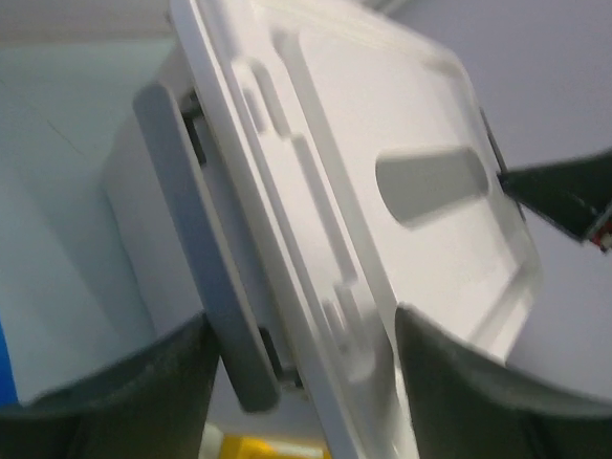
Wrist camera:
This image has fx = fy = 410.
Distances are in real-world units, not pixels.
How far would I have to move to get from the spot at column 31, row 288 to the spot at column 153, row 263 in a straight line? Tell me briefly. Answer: Roughly 2 in.
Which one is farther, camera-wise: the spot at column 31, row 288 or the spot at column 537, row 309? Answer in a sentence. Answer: The spot at column 537, row 309 is the more distant one.
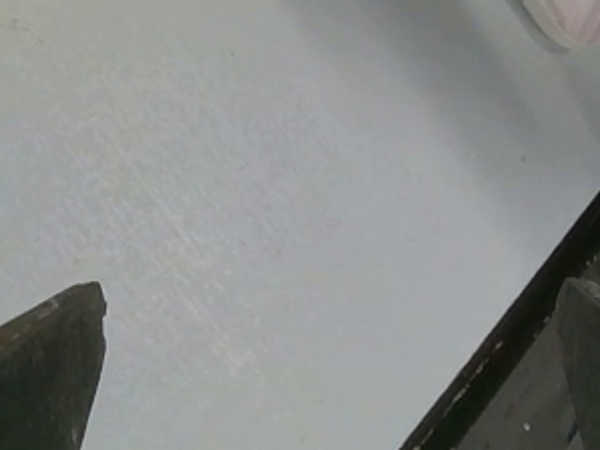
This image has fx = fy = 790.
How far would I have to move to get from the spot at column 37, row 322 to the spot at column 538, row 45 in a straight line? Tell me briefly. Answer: Roughly 16 in.
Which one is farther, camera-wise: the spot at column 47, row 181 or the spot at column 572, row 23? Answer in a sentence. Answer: The spot at column 572, row 23 is the more distant one.
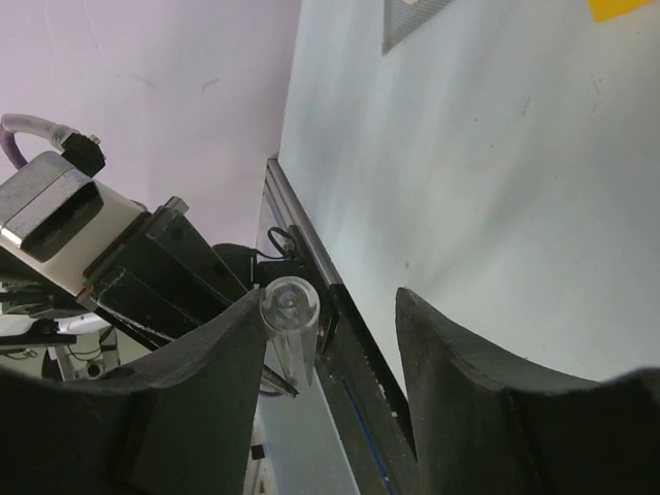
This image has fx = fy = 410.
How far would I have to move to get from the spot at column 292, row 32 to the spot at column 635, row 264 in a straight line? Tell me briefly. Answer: Roughly 25 in.
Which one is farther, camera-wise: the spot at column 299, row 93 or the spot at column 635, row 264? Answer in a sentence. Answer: The spot at column 299, row 93 is the more distant one.
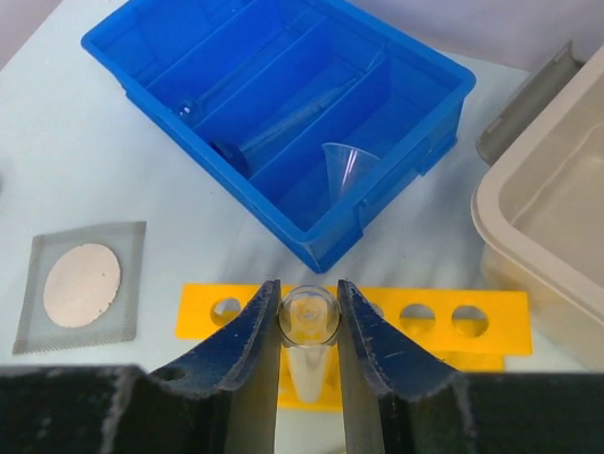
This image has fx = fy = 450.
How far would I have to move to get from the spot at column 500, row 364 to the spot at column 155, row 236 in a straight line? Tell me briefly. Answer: Roughly 13 in.
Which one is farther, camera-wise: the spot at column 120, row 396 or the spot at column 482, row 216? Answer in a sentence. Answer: The spot at column 482, row 216 is the more distant one.
